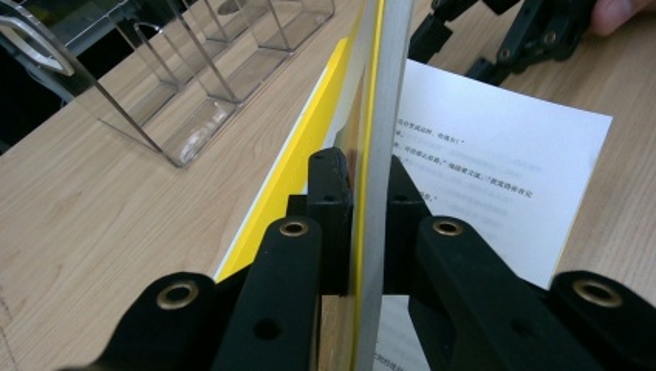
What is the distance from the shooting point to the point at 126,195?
0.953 feet

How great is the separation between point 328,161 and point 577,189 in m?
0.119

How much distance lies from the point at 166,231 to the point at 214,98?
0.138m

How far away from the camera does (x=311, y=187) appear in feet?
0.304

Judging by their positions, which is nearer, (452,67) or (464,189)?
(464,189)

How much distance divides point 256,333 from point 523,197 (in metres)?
0.145

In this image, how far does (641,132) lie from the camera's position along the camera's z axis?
0.193 meters

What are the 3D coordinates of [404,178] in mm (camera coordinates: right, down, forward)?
(22, -2, 96)

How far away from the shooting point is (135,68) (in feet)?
1.407

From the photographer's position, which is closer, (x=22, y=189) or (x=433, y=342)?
(x=433, y=342)

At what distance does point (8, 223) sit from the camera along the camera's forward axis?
0.316 meters

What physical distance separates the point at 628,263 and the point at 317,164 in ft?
0.526

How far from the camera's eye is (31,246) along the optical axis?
287mm

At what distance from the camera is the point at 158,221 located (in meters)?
0.262

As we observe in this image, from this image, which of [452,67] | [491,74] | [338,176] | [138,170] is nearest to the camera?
[338,176]

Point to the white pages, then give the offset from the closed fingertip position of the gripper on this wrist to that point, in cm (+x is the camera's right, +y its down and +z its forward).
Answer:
(494, 155), offset (7.1, -1.7, 5.1)

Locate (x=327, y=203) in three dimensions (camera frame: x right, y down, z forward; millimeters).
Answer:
(0, 4, 85)

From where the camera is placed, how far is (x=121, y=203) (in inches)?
11.30
